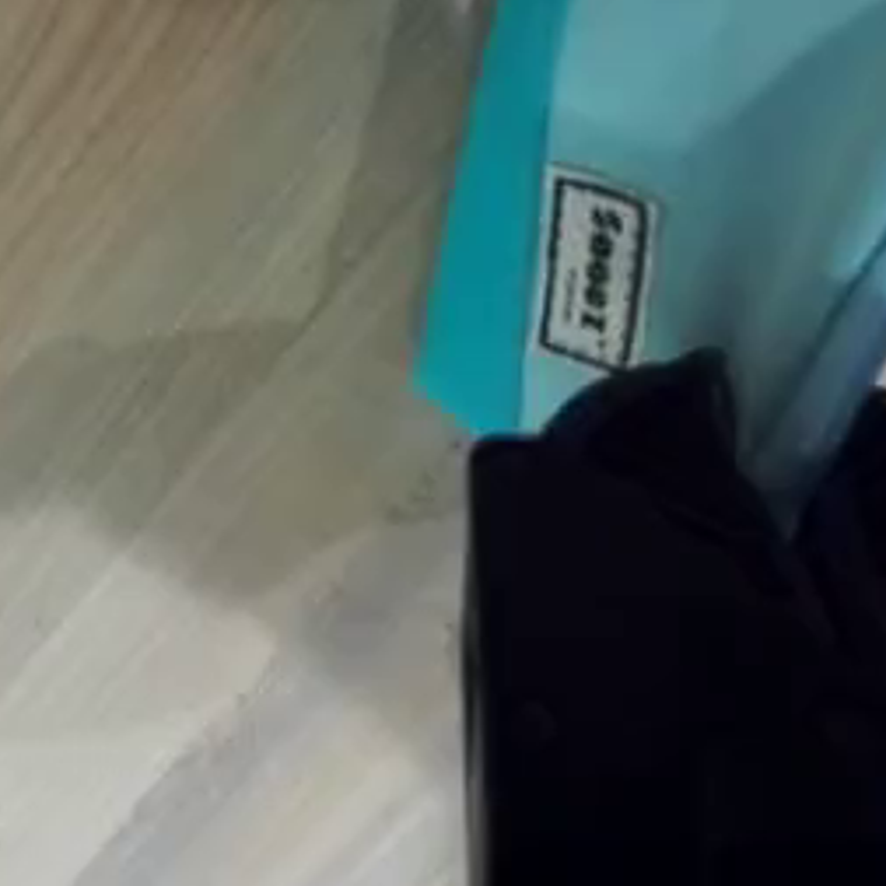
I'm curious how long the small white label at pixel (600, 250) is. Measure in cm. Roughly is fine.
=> 3 centimetres
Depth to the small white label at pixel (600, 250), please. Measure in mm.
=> 209 millimetres
